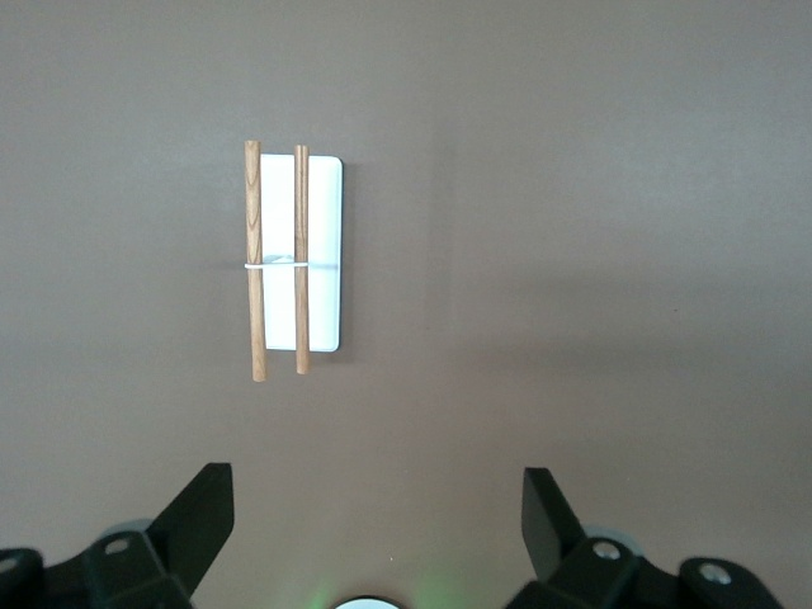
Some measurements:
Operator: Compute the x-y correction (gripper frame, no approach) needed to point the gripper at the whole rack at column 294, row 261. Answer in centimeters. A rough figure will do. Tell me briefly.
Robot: Move 11cm left and 8cm up.
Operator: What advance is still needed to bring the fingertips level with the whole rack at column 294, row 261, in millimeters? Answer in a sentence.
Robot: The gripper's remaining advance to be level with the whole rack at column 294, row 261 is 356mm.
